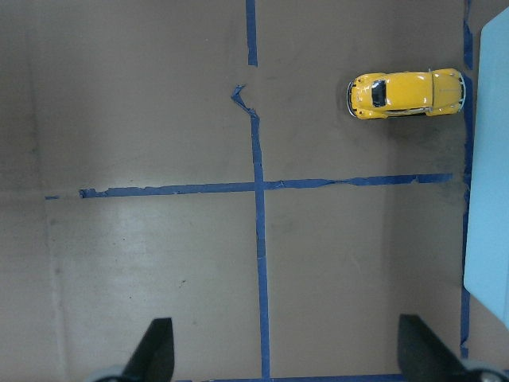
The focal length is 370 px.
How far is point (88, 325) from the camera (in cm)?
44.9
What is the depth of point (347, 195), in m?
0.423
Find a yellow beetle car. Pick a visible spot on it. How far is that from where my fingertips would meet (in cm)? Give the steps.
Where the fingertips would meet: pixel (284, 326), depth ≈ 16.0 cm
Yellow beetle car: pixel (430, 93), depth ≈ 36.8 cm
Ahead = object depth - fingertip depth = 36.8 - 16.0 = 20.8 cm
Right of the fingertips ≈ 16.1 cm
Down from the fingertips ≈ -15.5 cm
Total distance = √(ahead² + right² + down²) = √(20.8² + 16.1² + (-15.5)²) = 30.5 cm
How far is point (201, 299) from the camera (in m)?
0.442
